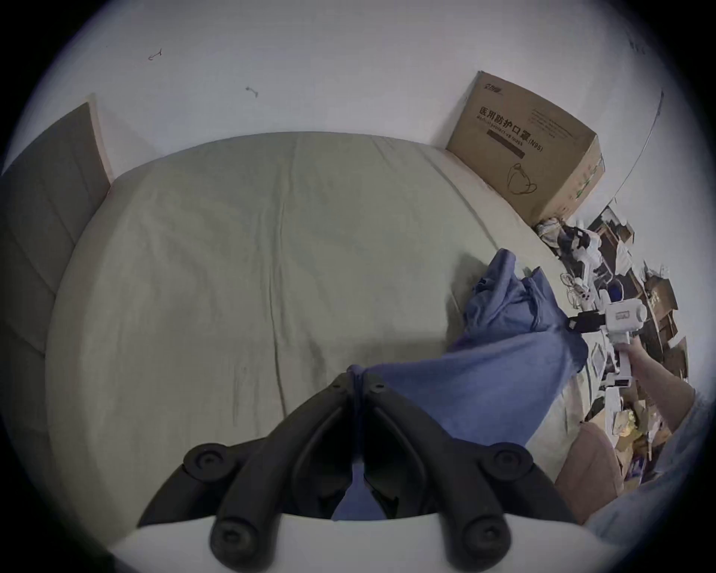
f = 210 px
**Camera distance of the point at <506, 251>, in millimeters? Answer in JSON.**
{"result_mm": 323}

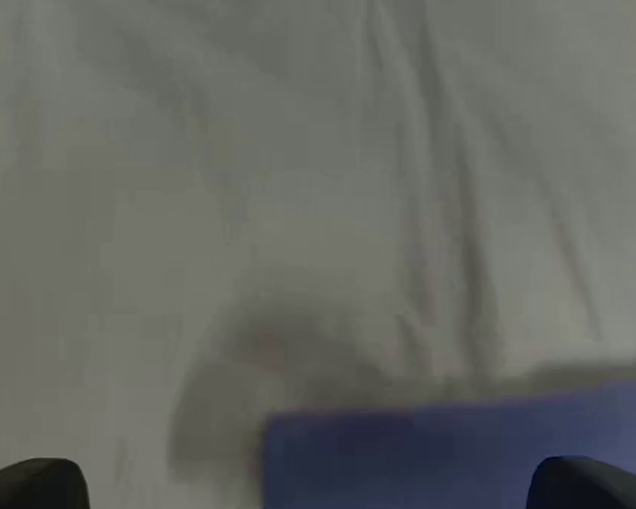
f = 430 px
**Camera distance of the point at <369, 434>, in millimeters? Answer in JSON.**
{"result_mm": 125}

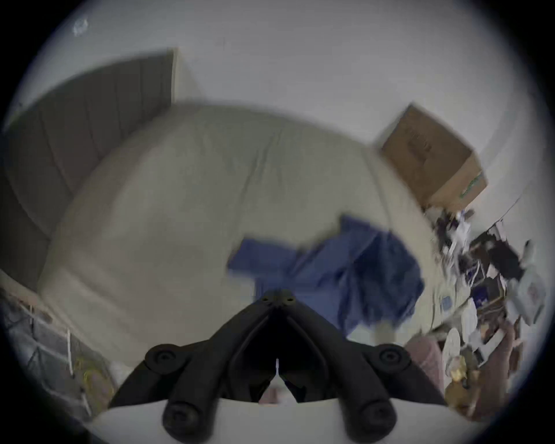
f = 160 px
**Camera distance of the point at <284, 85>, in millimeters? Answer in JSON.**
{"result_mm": 717}

